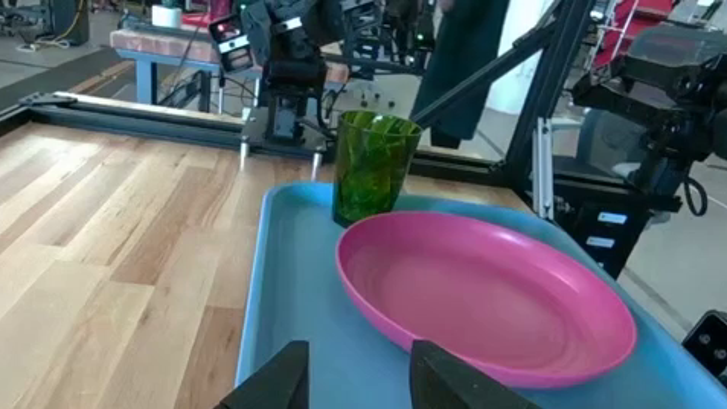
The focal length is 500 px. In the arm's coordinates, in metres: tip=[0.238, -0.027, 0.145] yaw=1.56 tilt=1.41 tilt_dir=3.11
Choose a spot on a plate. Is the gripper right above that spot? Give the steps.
Plate: pixel (485, 290)
Spot straight below the gripper: below the image
Gap right in the image ≈ 0.167 m
Gap up in the image ≈ 0.315 m
Image right, in the arm's axes = (cos(yaw), sin(yaw)) = (cos(1.56), sin(1.56)) = (0.011, 1.000)
Image up, in the arm's axes = (-sin(yaw), cos(yaw)) = (-1.000, 0.011)
Move = gap right · image right + gap up · image up = 0.167 · (0.011, 1.000) + 0.315 · (-1.000, 0.011) = (-0.313, 0.170) m
Goal = tip + move = (0.238, -0.027) + (-0.313, 0.170) = (-0.075, 0.143) m
Distance to move = √((-0.313)² + 0.170²) = 0.356 m
Lined up (within 0.02 m)? 0.356 ≥ 0.02, so no
